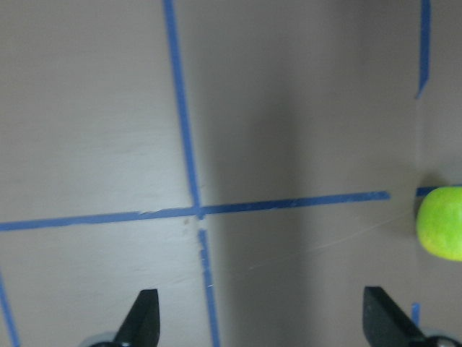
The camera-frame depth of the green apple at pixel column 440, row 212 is 315 millimeters.
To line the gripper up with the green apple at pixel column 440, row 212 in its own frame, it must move 4 millimeters up.
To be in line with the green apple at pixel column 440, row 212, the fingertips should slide 182 millimeters right.
